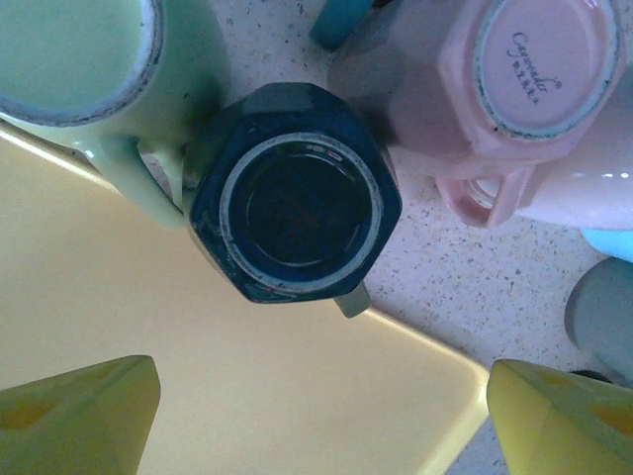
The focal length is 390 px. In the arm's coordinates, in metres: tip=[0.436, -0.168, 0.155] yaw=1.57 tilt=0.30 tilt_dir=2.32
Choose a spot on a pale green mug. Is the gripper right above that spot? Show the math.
Pale green mug: at (113, 79)
Going straight down, the gripper lands at: (270, 234)
Error right in the image ≈ -0.049 m
Error up in the image ≈ 0.072 m
Image right, in the arm's axes = (cos(yaw), sin(yaw)) = (cos(1.57), sin(1.57)) = (0.001, 1.000)
Image up, in the arm's axes = (-sin(yaw), cos(yaw)) = (-1.000, 0.001)
Move = error right × image right + error up × image up = -0.049 × (0.001, 1.000) + 0.072 × (-1.000, 0.001) = (-0.072, -0.049) m
New position = tip + move = (0.436, -0.168) + (-0.072, -0.049) = (0.364, -0.217) m
Distance to move = √((-0.072)² + (-0.049)²) = 0.087 m
Lined up (within 0.02 m)? 0.087 ≥ 0.02, so no
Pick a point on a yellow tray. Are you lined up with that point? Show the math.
Yellow tray: at (295, 390)
Going straight down, the gripper lands at: (270, 234)
Error right in the image ≈ 0.012 m
Error up in the image ≈ -0.107 m
Image right, in the arm's axes = (cos(yaw), sin(yaw)) = (cos(1.57), sin(1.57)) = (0.001, 1.000)
Image up, in the arm's axes = (-sin(yaw), cos(yaw)) = (-1.000, 0.001)
Move = error right × image right + error up × image up = 0.012 × (0.001, 1.000) + (-0.107) × (-1.000, 0.001) = (0.107, 0.012) m
New position = tip + move = (0.436, -0.168) + (0.107, 0.012) = (0.543, -0.156) m
Distance to move = √(0.107² + 0.012²) = 0.108 m
Lined up (within 0.02 m)? 0.108 ≥ 0.02, so no
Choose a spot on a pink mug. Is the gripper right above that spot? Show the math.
Pink mug: at (489, 88)
Going straight down, the gripper lands at: (270, 234)
Error right in the image ≈ 0.055 m
Error up in the image ≈ 0.069 m
Image right, in the arm's axes = (cos(yaw), sin(yaw)) = (cos(1.57), sin(1.57)) = (0.001, 1.000)
Image up, in the arm's axes = (-sin(yaw), cos(yaw)) = (-1.000, 0.001)
Move = error right × image right + error up × image up = 0.055 × (0.001, 1.000) + 0.069 × (-1.000, 0.001) = (-0.069, 0.055) m
New position = tip + move = (0.436, -0.168) + (-0.069, 0.055) = (0.367, -0.113) m
Distance to move = √((-0.069)² + 0.055²) = 0.088 m
Lined up (within 0.02 m)? 0.088 ≥ 0.02, so no
